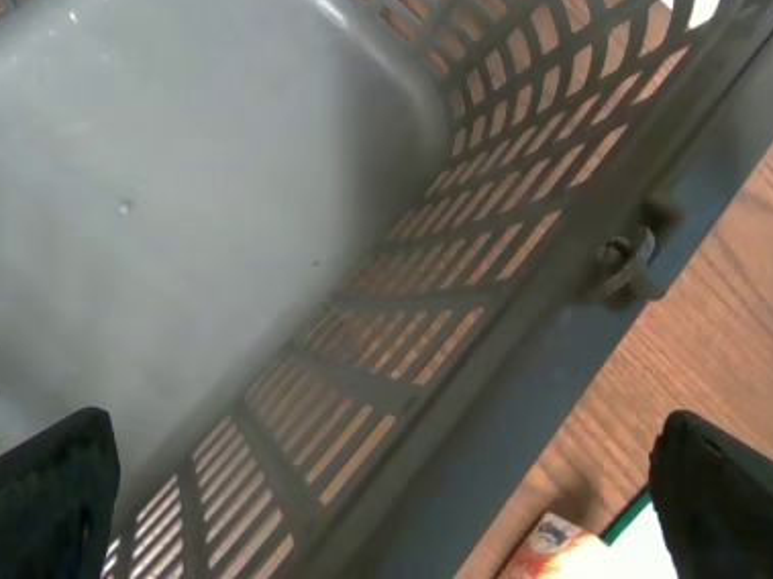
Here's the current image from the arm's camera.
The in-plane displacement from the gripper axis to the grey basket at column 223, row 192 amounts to 8.8 cm left and 8.2 cm down.
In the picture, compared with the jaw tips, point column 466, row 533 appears lower.
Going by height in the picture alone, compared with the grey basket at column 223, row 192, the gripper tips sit lower.
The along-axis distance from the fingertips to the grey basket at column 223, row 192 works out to 27.0 cm.
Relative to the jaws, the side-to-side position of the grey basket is 8.8 cm left.
